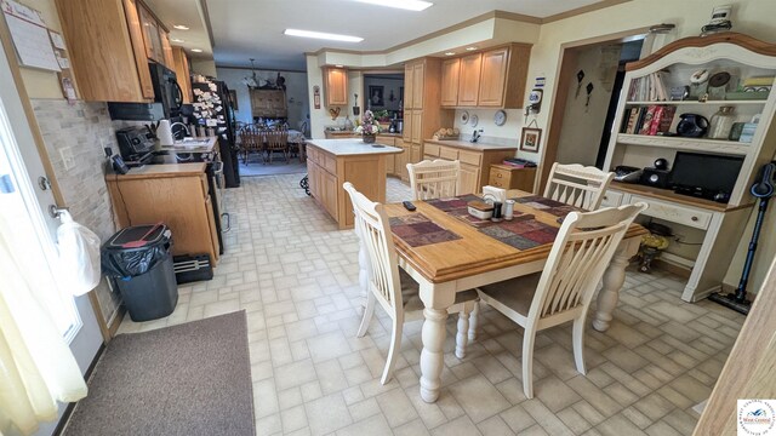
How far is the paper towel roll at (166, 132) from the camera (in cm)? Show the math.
Edges: (162, 119), (166, 145)
Actual size ≈ 30.7 cm
Apparent size = √((166 - 162)² + (145 - 119)²) = 26 px
Focal length ≈ 320 px
Distance = focal length · actual size / apparent size = 320 · 30.7 / 26 = 377.8 cm
